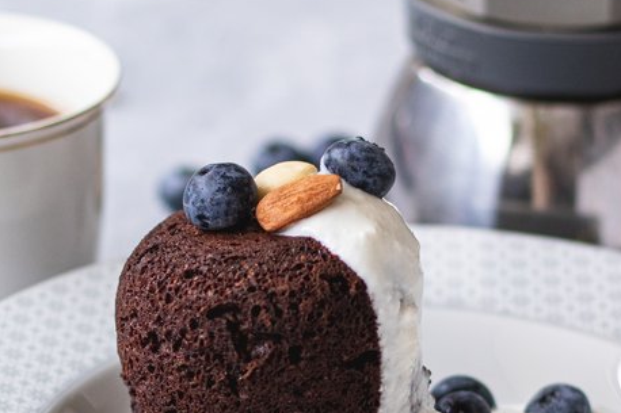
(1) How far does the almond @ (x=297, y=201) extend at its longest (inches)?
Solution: 0.8
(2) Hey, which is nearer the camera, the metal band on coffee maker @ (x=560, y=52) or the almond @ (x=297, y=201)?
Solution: almond
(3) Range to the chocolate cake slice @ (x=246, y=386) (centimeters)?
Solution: 48.3
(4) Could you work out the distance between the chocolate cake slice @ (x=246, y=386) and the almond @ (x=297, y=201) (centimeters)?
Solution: 4.2
